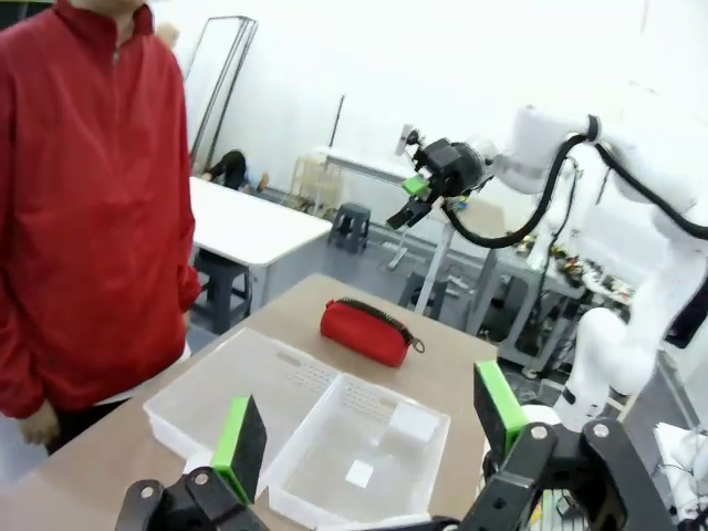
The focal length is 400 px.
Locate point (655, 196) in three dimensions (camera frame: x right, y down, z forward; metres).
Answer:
(0.493, -0.125, 0.523)

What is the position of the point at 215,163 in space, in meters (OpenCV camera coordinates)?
(-1.778, -1.385, 4.768)

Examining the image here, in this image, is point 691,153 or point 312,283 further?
point 691,153

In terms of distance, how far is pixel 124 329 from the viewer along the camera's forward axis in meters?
0.64

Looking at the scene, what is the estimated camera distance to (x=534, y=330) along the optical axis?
259.6cm

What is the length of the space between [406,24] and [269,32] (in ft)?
5.55

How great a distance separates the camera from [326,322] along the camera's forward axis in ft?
3.00

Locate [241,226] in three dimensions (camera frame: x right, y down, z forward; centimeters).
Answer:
(-42.0, -17.1, 144.1)

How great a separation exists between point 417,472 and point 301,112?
454.0cm

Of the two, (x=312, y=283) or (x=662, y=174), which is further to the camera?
(x=312, y=283)

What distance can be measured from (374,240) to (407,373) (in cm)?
362.6

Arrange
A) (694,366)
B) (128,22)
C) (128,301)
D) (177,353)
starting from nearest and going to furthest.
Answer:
(128,22) < (128,301) < (177,353) < (694,366)

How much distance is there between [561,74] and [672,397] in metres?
3.45

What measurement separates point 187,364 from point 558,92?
4375 mm

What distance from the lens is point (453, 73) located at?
3.90 meters

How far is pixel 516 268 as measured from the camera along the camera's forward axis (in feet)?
7.67

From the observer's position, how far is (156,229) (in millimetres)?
674

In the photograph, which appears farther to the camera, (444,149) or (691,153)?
(691,153)

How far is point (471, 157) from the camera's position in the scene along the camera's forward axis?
0.61m

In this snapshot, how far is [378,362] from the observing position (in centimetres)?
89.8

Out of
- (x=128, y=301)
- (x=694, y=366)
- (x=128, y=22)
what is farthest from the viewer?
(x=694, y=366)

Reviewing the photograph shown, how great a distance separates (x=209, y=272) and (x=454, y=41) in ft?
11.68

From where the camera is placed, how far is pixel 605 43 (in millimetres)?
3269
